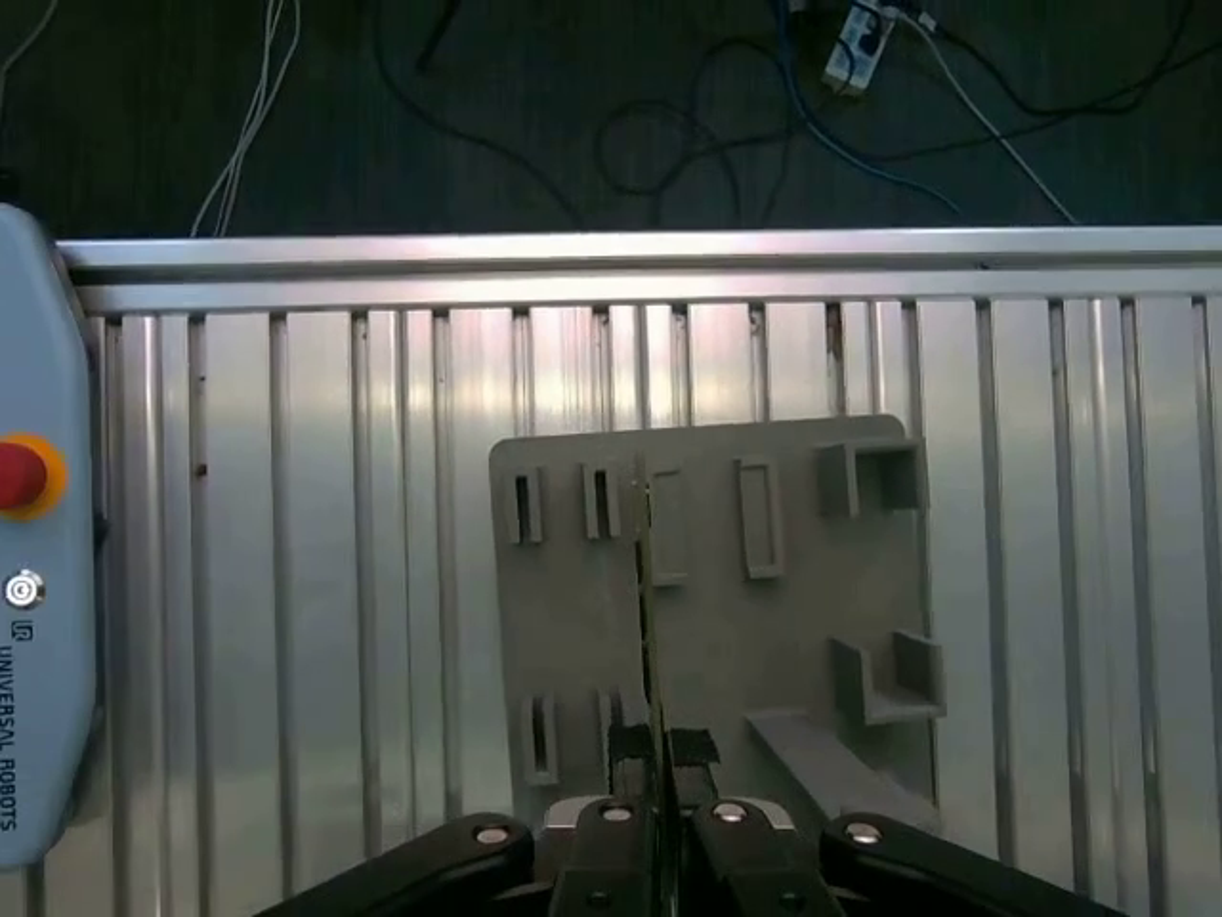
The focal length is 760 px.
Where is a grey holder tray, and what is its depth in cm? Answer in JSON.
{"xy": [795, 650], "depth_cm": 37.0}
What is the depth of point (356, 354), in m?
0.38
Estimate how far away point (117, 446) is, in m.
0.37
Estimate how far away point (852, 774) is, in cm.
28.0
